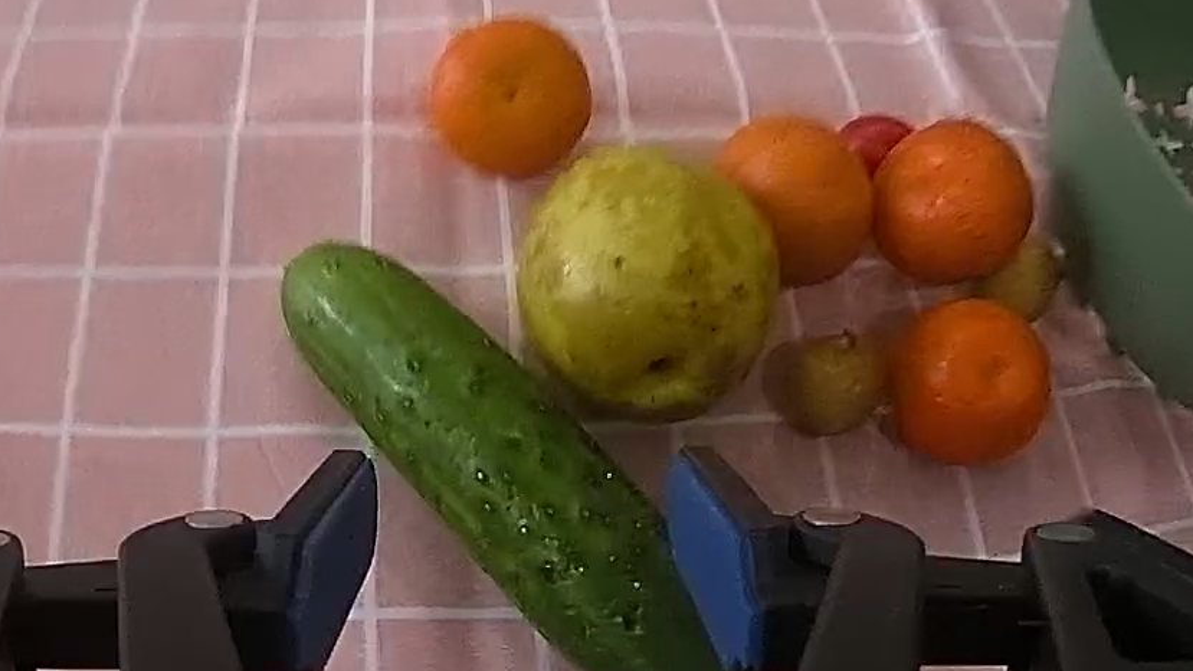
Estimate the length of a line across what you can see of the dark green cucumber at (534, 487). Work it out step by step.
Actual size ≈ 3.6 cm
Edges: (466, 550), (590, 437)
Size in the image = √((590 − 466)² + (550 − 437)²) = 168 px
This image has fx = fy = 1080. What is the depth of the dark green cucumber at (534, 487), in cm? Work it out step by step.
Distance from the camera = focal length × actual size / size in the image = 1080 × 3.6 / 168 = 23.1 cm
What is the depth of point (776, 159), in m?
0.266
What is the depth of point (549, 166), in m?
0.298
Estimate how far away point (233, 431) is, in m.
0.253
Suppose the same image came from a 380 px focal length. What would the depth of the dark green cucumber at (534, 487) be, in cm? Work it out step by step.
Distance from the camera = focal length × actual size / size in the image = 380 × 3.6 / 168 = 8.1 cm
